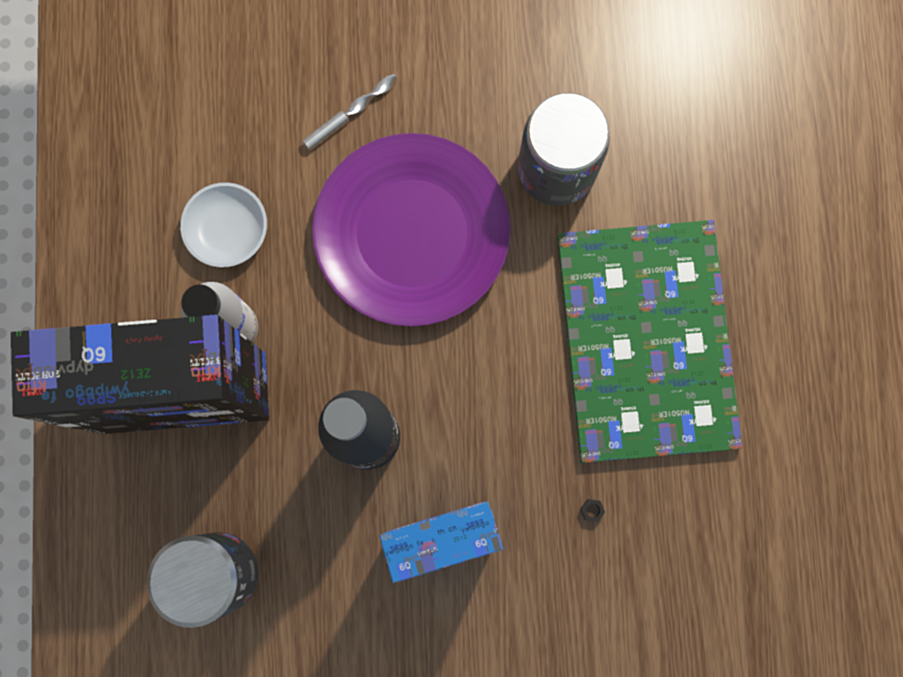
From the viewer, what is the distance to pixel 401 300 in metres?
1.057

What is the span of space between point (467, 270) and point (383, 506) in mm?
233

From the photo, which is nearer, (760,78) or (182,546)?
(182,546)

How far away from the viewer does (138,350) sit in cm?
84.2

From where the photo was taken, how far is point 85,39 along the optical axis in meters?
1.107

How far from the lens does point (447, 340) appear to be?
1.062m

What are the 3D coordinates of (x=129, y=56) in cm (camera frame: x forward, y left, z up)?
(110.4, 31.5, 27.5)

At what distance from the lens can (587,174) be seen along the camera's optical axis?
0.990 meters

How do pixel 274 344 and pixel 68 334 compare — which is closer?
pixel 68 334

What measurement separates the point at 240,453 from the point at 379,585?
0.581 feet

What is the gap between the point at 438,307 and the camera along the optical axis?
1050 millimetres

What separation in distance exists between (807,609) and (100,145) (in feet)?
2.600

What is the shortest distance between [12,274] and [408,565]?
3.893ft

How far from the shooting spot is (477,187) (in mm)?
1068

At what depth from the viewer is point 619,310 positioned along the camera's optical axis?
1051 mm

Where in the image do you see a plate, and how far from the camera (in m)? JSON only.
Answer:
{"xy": [411, 229], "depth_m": 1.073}

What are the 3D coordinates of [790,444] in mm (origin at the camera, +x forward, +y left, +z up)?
(1047, -314, -98)

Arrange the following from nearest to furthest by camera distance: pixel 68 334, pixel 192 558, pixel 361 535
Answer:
pixel 68 334 < pixel 192 558 < pixel 361 535
